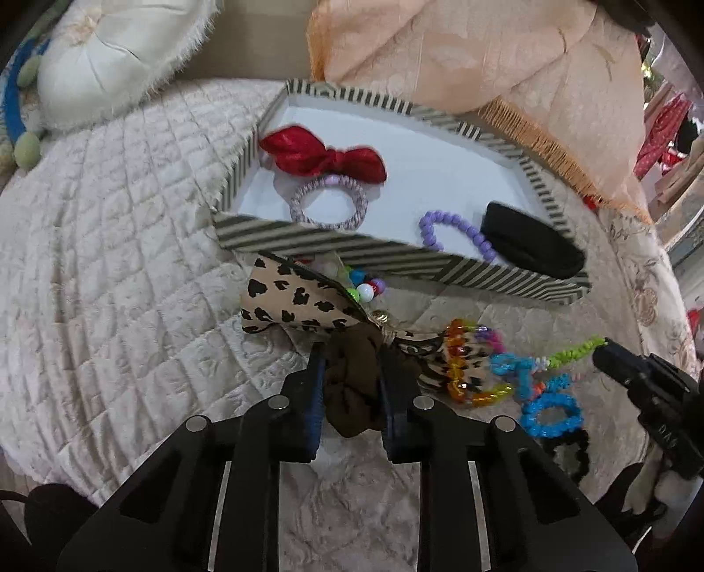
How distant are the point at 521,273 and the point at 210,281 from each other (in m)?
0.21

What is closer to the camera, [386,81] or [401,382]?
[401,382]

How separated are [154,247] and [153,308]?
0.161 ft

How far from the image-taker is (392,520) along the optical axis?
0.347 feet

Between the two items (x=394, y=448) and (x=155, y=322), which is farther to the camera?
(x=155, y=322)

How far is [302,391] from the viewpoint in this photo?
0.279 ft

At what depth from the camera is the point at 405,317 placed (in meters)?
0.17

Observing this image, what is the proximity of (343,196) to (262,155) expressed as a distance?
8.1cm

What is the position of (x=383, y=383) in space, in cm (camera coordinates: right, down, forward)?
(1.2, 3.3, 9.0)

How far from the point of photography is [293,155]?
17.4 cm

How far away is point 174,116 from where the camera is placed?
232 mm

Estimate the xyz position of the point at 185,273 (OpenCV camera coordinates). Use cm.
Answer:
(-10.3, -1.0, 15.0)

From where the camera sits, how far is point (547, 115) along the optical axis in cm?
29.9

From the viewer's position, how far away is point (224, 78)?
12.85 inches

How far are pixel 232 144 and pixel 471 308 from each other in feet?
0.85

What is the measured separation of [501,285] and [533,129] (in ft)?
1.21

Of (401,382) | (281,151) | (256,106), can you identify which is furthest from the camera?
(256,106)

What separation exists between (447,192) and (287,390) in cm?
23.2

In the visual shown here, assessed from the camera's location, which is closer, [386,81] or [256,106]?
[256,106]

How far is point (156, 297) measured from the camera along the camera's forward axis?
0.14 meters

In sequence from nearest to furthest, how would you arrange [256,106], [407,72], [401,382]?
[401,382]
[256,106]
[407,72]

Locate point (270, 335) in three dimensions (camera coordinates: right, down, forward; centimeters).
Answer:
(-4.3, 2.5, 14.3)

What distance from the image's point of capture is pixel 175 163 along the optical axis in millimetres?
197
